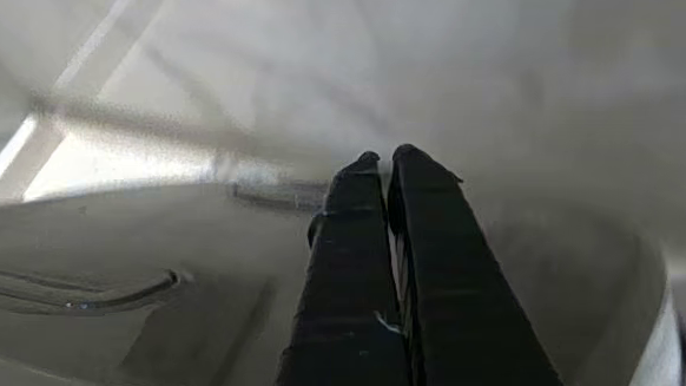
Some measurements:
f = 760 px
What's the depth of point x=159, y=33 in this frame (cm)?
56.8 cm
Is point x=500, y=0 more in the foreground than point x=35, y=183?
yes
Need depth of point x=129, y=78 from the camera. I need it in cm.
66.4 cm
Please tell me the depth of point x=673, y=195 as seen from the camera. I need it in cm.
44.0 cm
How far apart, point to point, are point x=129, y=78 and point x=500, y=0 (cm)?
39.3 cm
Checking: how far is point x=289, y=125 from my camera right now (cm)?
59.5 cm
